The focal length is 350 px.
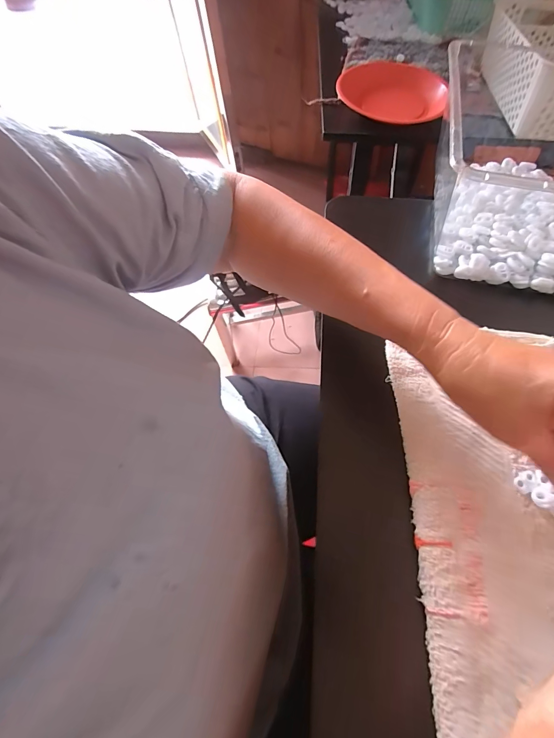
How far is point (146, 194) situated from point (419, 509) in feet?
0.947

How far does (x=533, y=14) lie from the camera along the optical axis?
1.624 feet

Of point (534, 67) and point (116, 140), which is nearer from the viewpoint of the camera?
point (116, 140)

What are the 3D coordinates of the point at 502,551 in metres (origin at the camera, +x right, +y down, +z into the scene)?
(0.161, 0.124, 0.257)

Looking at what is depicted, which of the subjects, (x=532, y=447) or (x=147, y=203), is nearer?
(x=532, y=447)

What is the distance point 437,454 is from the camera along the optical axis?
281 millimetres

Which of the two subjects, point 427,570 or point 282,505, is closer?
point 427,570

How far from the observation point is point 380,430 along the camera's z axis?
0.344 m

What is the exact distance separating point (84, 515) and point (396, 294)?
20.7 centimetres

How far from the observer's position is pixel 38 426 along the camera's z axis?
0.584 ft

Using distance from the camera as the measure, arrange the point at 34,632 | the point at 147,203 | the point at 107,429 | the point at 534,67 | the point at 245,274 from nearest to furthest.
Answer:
the point at 34,632, the point at 107,429, the point at 147,203, the point at 245,274, the point at 534,67

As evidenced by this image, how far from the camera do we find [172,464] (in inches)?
8.57

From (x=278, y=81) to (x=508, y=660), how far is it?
1748 millimetres

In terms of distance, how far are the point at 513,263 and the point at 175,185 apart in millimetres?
345

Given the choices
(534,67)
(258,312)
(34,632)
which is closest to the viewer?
(34,632)

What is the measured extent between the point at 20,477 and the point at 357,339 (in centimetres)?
27.7

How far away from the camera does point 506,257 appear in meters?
0.343

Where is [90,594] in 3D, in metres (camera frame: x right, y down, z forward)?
(-0.073, 0.088, 0.180)

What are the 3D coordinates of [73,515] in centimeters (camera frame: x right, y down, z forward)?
(-8.4, 5.8, 18.2)

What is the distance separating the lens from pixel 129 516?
197 millimetres

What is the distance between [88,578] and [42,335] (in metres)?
0.106

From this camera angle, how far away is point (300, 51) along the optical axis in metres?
1.106

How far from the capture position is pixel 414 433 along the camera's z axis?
0.293 meters
